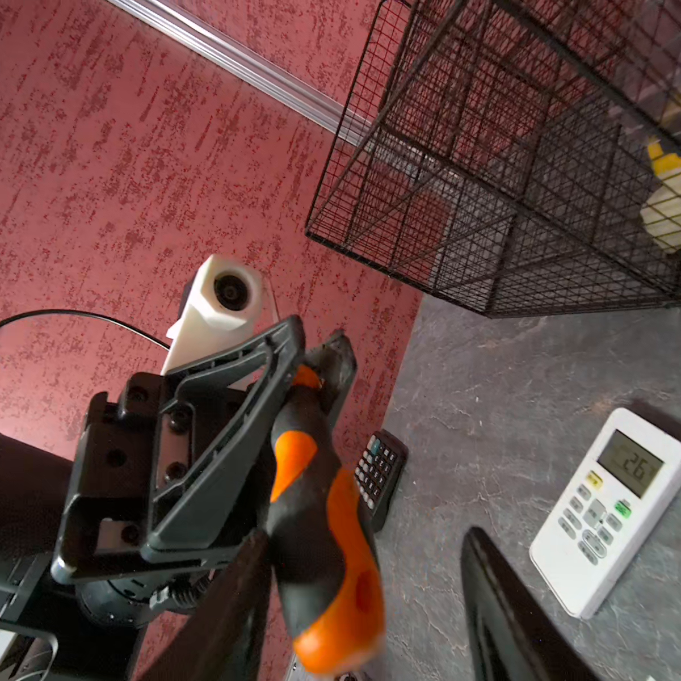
Query: Someone wants to drag the white remote control at x=631, y=474 to the orange-and-black screwdriver at x=318, y=516. Do they drag it right or left in the picture?
Result: left
Query: Okay, so there's the orange-and-black screwdriver at x=318, y=516. Is the white remote control at x=631, y=474 farther from the camera than that, or closer?
Result: farther
